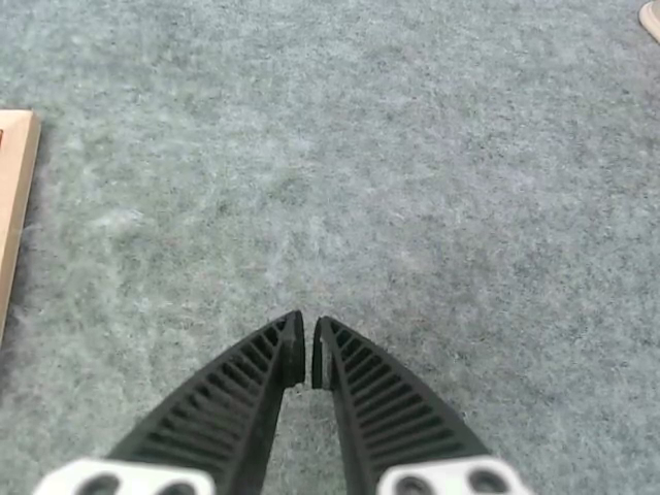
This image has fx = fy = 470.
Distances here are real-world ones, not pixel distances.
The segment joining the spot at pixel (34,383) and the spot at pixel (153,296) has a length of 4.6 cm.
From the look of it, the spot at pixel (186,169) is 19.8 cm from the camera.
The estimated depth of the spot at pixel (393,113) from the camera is 22.4 cm.
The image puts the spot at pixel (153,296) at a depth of 17.4 cm.
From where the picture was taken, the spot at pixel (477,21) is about 26.0 cm away.
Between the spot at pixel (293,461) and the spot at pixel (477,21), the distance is 24.0 cm.
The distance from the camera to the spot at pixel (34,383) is 15.7 cm.
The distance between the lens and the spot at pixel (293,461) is 15.7 cm.
